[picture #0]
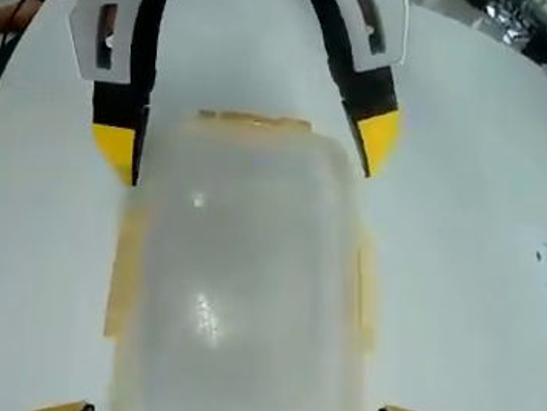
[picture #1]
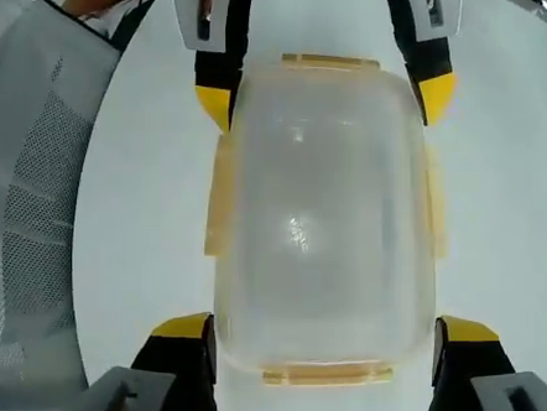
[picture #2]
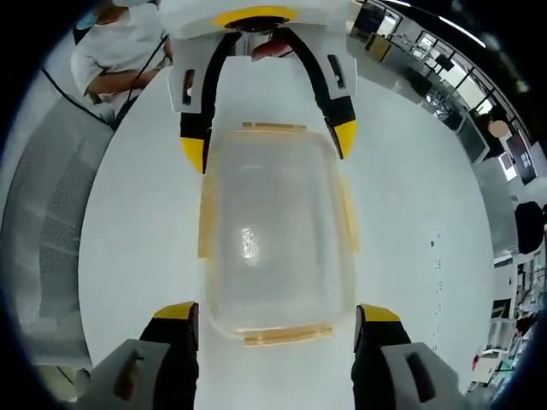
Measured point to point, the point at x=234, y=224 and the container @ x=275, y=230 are 5cm apart.
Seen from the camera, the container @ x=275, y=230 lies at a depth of 20cm.
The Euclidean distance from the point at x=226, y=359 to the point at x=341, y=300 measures 15cm.
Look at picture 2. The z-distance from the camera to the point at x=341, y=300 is 18cm.
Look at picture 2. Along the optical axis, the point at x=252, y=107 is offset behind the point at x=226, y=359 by 10cm.
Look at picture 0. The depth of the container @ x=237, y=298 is 20cm.
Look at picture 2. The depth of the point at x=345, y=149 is 14cm.
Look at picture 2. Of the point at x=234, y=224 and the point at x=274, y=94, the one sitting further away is the point at x=274, y=94.
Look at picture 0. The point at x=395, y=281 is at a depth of 22cm.
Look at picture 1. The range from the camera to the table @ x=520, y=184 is 17cm.
